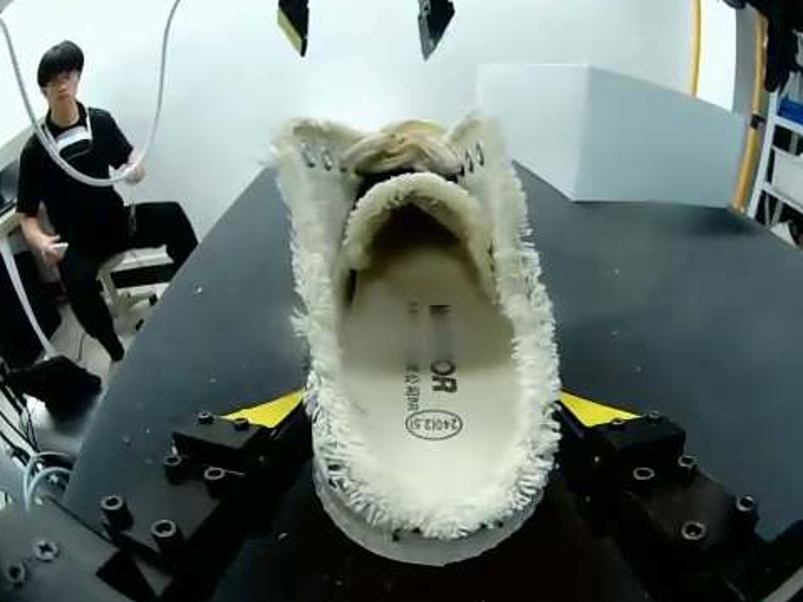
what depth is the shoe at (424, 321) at 13.9 cm or so.
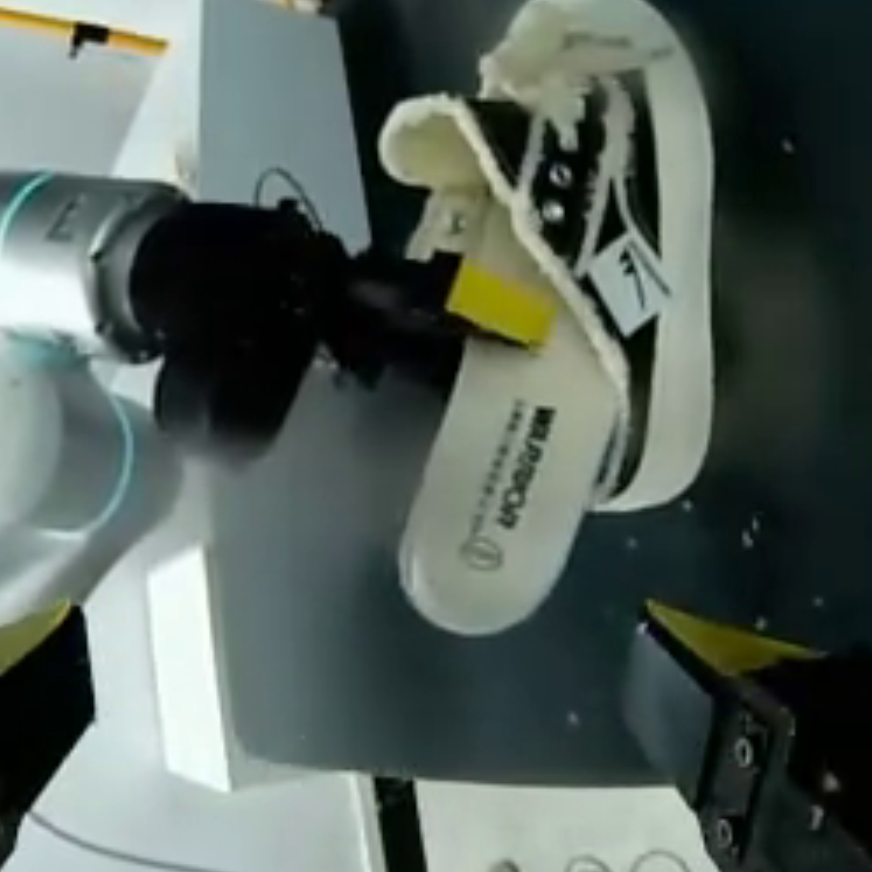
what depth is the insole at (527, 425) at 27.3 cm or so.
